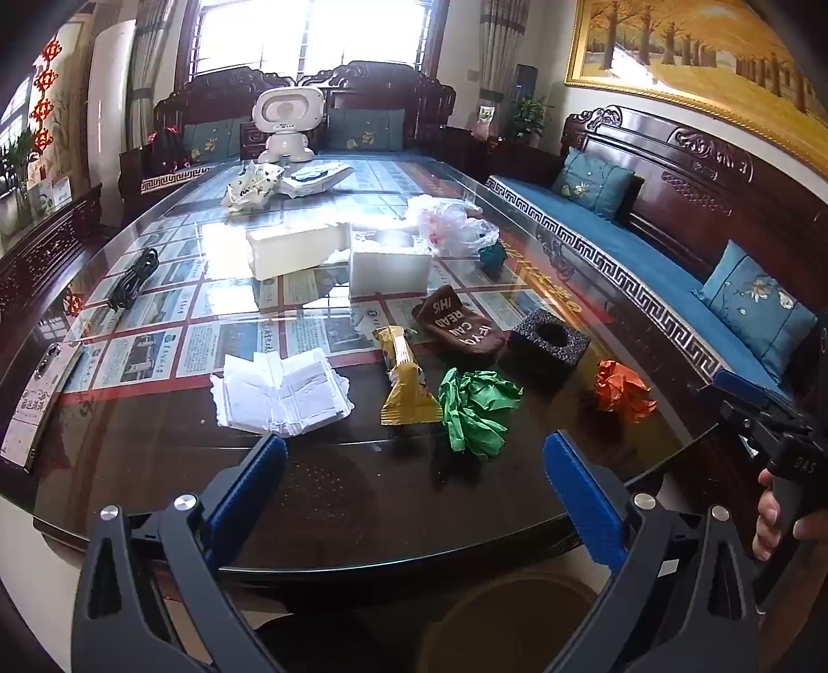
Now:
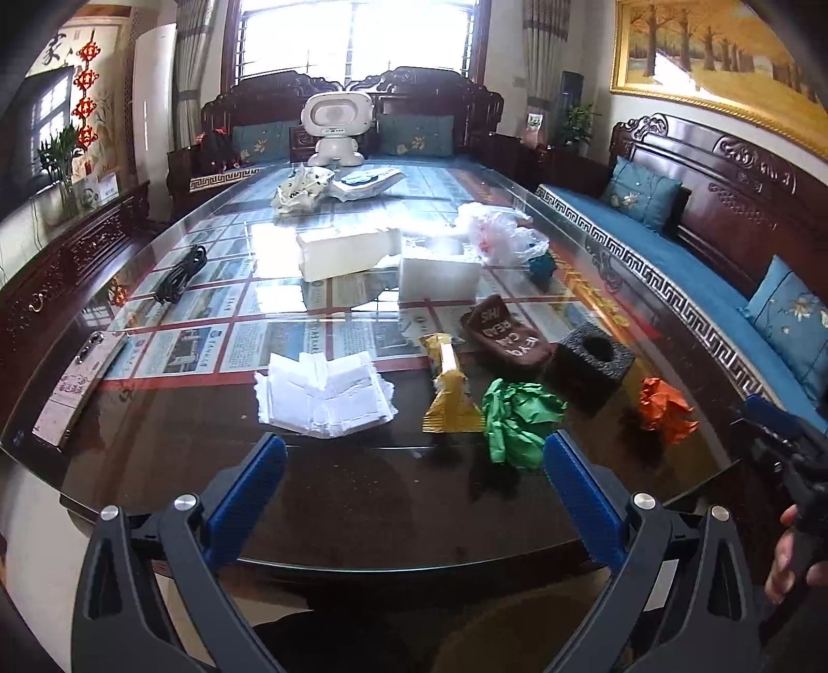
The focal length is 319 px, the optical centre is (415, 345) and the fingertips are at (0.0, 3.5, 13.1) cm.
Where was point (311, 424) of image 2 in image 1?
[269, 424]
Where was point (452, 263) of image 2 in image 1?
[402, 255]
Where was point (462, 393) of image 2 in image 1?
[417, 384]
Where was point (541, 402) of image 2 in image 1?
[497, 389]
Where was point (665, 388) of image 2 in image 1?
[622, 370]
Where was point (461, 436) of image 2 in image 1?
[419, 427]
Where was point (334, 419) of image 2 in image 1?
[292, 417]
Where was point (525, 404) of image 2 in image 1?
[481, 392]
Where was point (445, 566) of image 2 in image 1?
[415, 557]
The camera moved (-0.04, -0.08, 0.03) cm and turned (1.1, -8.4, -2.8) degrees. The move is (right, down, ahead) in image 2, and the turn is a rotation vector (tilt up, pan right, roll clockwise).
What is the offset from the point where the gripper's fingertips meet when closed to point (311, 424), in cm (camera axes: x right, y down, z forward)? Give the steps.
In image 1: (269, 424)
Lens distortion: too large to triangulate
Depth by eye ≈ 19.0 cm
Right of the camera ≈ -6.6 cm
Down from the camera ≈ 5.0 cm
Offset = (right, down, depth) - fingertips = (-6.6, 5.0, 19.0) - (0.0, 3.5, 13.1) = (-6.6, 1.5, 5.9) cm
Between the fingers? no
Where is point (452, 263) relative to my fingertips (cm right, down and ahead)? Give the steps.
In image 1: (402, 255)
Lens distortion: small
Without the rotation = (402, 255) rotated by (-1.1, 8.4, 2.8) degrees = (453, 262)
Shift in x = 453 - 452 = 1 px, too small to triangulate
Depth by eye ≈ 32.0 cm
Right of the camera ≈ 3.7 cm
Down from the camera ≈ -8.5 cm
Offset = (right, down, depth) - fingertips = (3.7, -8.5, 32.0) - (0.0, 3.5, 13.1) = (3.7, -12.0, 18.9) cm
Between the fingers? no
